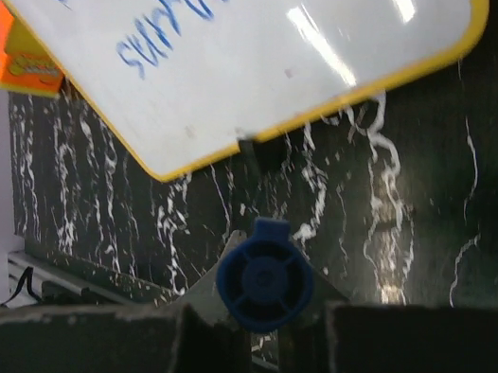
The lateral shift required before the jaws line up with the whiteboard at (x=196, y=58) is 4.4 centimeters left.
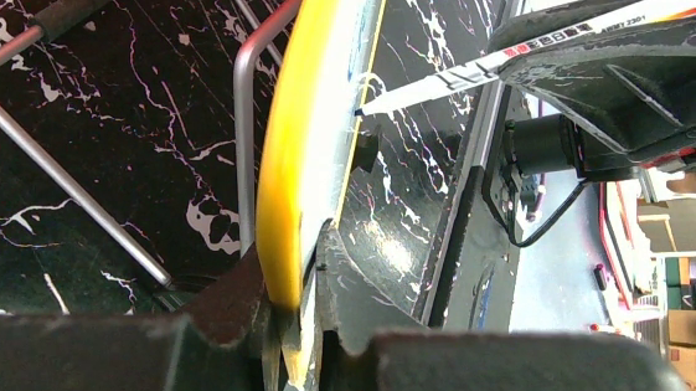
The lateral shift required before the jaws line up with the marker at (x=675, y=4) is 13.5 centimeters right.
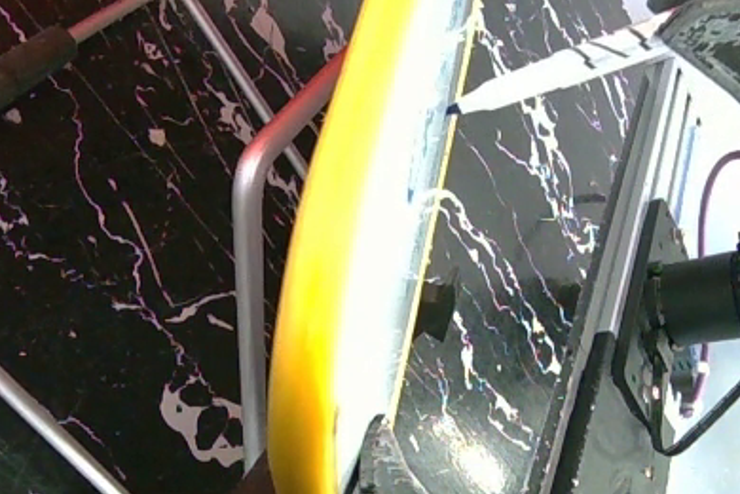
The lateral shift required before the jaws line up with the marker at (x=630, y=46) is 8.1 centimeters right.
